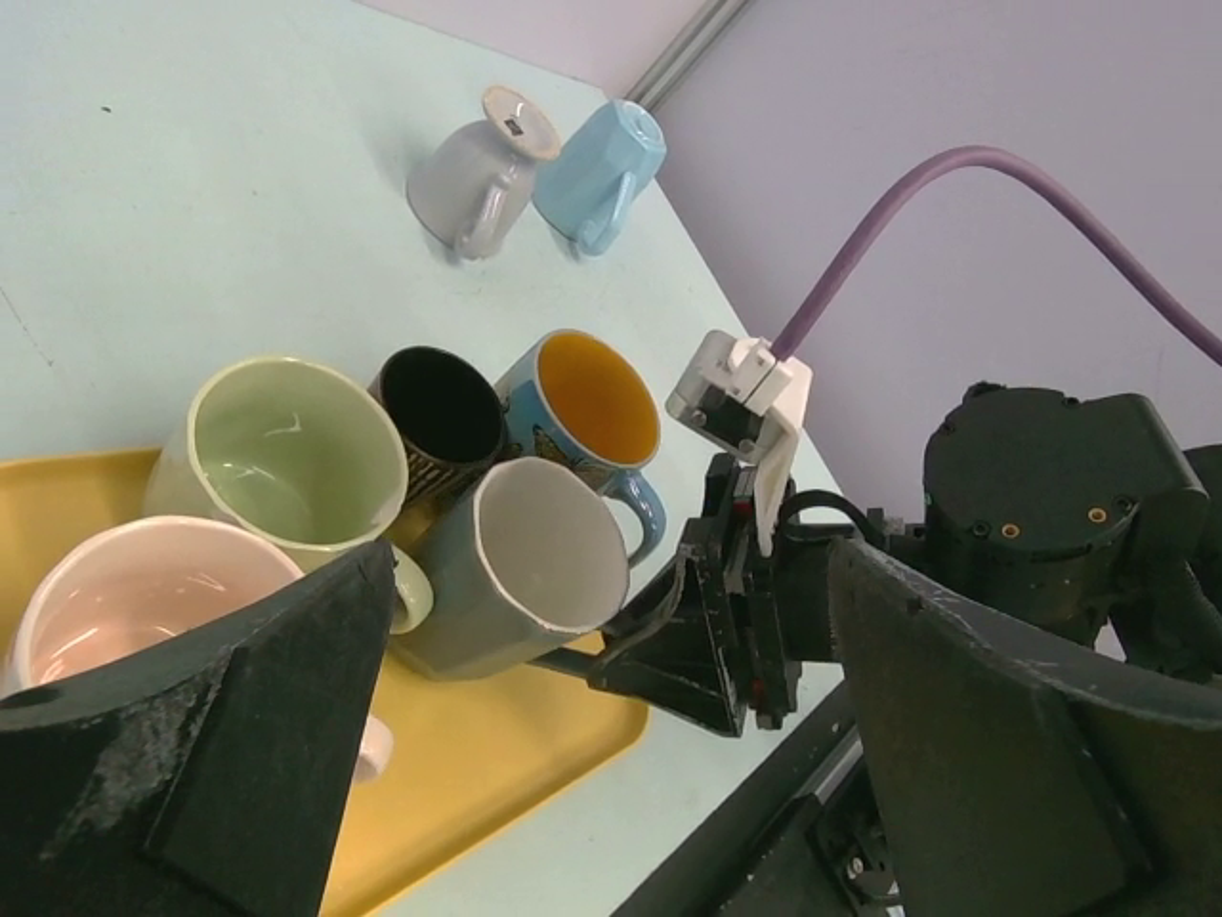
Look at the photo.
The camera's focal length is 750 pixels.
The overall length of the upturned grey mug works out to 12.1cm.
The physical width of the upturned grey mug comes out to 7.1cm.
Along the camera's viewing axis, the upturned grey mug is 52.4cm out.
